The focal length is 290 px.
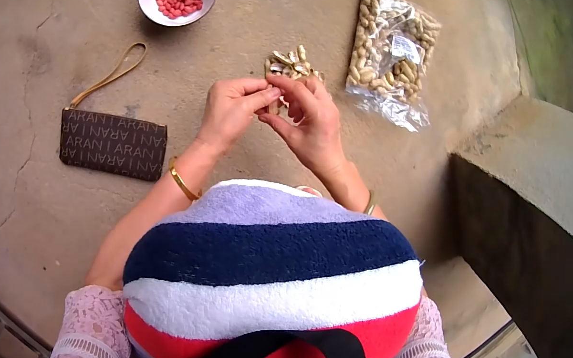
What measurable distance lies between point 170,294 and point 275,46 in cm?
41.8

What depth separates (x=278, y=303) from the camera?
0.16 metres

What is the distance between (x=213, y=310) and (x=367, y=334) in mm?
100

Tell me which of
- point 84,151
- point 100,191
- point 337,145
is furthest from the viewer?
point 100,191

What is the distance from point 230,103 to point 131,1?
0.28m

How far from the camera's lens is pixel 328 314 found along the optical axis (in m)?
0.17

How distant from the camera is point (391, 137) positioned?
572 mm

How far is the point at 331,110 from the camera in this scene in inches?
12.91

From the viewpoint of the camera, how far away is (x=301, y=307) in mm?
164

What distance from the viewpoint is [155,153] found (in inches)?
18.10

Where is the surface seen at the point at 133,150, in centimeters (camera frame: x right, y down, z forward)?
(-25.5, -5.1, 44.6)

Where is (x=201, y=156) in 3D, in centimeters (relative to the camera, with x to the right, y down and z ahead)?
(-9.1, -2.5, 30.7)

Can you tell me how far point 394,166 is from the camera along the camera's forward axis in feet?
1.96

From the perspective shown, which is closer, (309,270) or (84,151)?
(309,270)

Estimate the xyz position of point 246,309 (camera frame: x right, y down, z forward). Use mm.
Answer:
(-21, 76, 157)

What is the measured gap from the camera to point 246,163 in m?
0.52

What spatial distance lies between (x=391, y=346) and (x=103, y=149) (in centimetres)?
49.3

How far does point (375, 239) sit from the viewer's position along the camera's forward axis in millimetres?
199

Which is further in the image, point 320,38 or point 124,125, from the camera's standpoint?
point 320,38

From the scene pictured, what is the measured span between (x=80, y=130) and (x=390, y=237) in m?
0.48

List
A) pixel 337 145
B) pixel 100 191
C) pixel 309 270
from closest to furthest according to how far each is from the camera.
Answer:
1. pixel 309 270
2. pixel 337 145
3. pixel 100 191

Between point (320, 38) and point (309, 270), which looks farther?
point (320, 38)

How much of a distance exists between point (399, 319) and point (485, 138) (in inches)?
23.18
